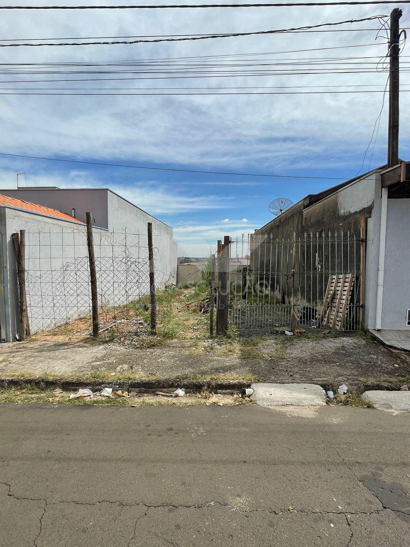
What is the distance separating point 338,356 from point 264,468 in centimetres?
340

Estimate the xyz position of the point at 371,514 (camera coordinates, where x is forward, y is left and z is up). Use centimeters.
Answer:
(210, -117, -168)

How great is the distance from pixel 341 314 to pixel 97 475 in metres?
6.08

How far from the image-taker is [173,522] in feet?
6.63

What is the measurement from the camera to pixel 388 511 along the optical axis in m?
2.11

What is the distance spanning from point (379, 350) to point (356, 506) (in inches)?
160

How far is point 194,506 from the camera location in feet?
7.09

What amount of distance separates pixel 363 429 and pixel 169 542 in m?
2.35

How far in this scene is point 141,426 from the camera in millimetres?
3275

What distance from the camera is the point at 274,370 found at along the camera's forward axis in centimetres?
486

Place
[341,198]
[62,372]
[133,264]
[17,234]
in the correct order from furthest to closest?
[133,264]
[341,198]
[17,234]
[62,372]

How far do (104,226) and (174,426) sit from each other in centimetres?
1044

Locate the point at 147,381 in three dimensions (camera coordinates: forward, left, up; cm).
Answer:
(436, 83, -156)

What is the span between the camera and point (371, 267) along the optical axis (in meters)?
6.36

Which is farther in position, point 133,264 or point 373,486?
point 133,264

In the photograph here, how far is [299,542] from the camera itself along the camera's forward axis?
188 centimetres

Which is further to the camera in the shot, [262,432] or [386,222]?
[386,222]

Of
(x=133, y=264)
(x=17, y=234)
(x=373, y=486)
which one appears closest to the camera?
(x=373, y=486)

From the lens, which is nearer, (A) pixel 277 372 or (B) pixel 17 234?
(A) pixel 277 372

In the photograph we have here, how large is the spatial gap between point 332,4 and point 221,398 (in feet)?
20.9

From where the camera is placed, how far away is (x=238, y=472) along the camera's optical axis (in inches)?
99.3

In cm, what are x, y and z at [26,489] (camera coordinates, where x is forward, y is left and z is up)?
(232, 138, -167)

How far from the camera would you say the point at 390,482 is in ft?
7.86
